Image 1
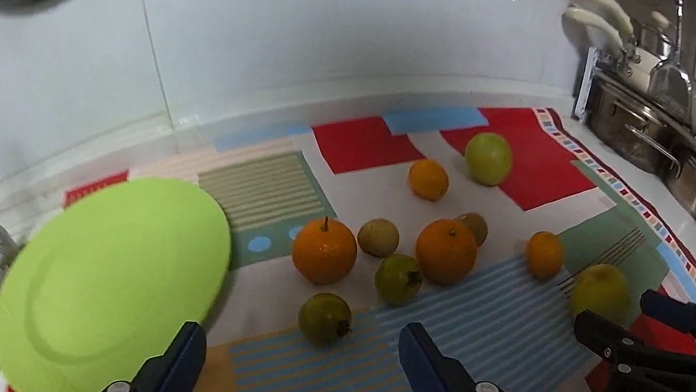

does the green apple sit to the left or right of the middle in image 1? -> right
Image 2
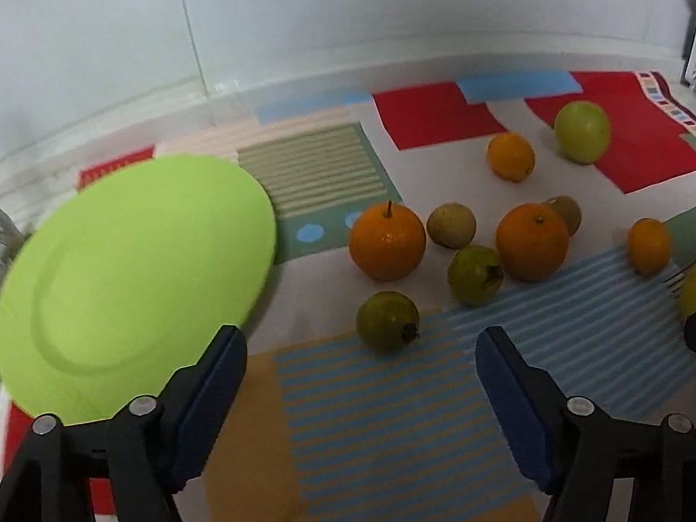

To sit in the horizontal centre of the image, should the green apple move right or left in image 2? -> left
